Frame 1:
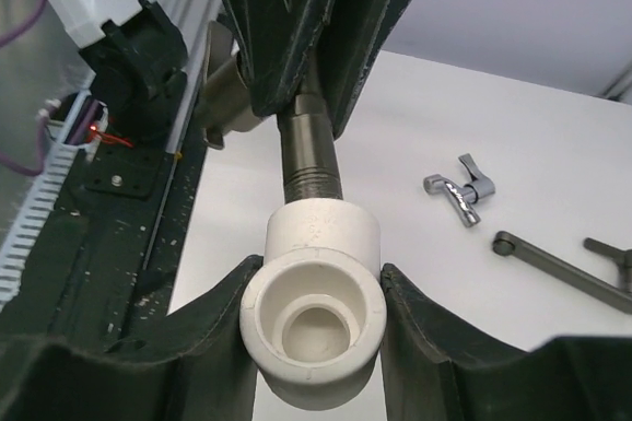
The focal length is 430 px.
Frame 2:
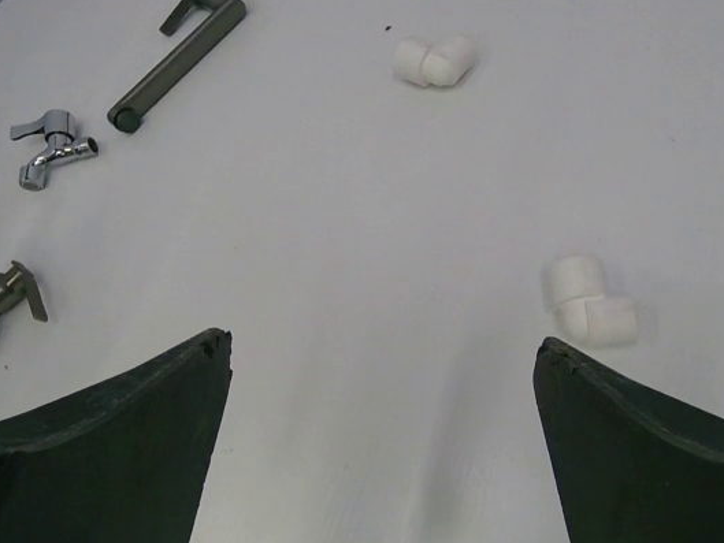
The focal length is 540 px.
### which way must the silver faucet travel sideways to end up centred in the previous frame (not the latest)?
left

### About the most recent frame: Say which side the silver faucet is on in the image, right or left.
left

